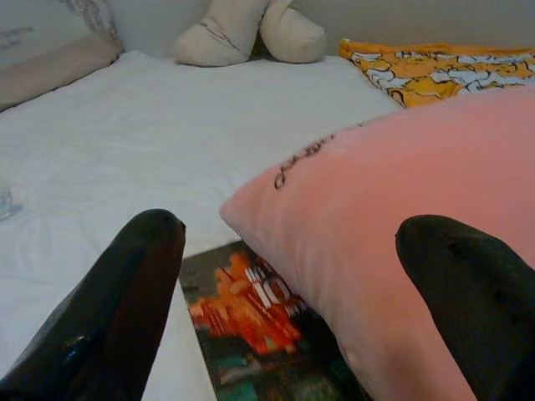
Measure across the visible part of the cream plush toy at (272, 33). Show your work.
True size ≈ 42.0 cm
Edges: (183, 33), (324, 33)
Size in the image = 324 - 183 = 141 px
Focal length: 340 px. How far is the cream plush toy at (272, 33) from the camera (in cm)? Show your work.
Distance from the camera = focal length · true size / size in the image = 340 · 42.0 / 141 = 101.3 cm
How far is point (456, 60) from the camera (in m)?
0.985
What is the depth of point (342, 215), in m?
0.187
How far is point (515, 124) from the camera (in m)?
0.213
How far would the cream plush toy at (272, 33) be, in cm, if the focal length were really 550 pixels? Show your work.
Distance from the camera = focal length · true size / size in the image = 550 · 42.0 / 141 = 163.8 cm
